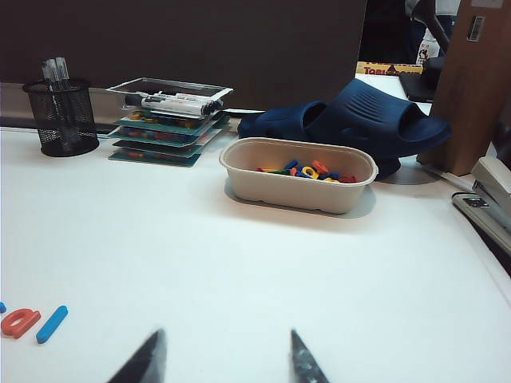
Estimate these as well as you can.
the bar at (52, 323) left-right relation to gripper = left
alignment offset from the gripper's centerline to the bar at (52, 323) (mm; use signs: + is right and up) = -151, -149
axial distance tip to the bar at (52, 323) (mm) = 117
